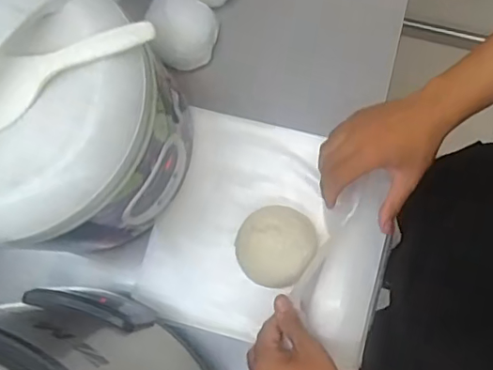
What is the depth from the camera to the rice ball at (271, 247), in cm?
60.8
